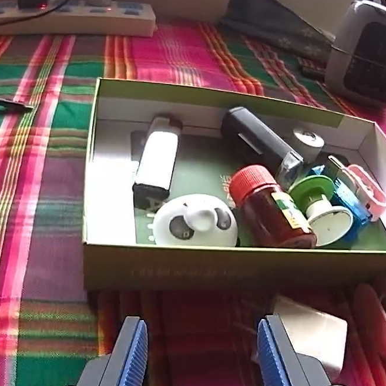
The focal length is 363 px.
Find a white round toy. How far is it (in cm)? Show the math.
Pixel: (194, 221)
Edge pixels: (153, 220), (235, 220)
Apparent size = 235 − 153 = 82 px
True size ≈ 4.3 cm
Depth = focal length × true size / apparent size = 363 × 4.3 / 82 = 19.0 cm
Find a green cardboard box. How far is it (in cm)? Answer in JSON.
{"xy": [259, 265], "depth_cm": 16.6}
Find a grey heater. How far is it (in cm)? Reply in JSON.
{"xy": [373, 54], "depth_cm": 36.0}
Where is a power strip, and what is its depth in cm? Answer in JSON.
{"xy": [53, 16], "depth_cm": 33.7}
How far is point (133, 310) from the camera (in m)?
0.164
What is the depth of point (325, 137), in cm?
29.6
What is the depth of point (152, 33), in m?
0.389
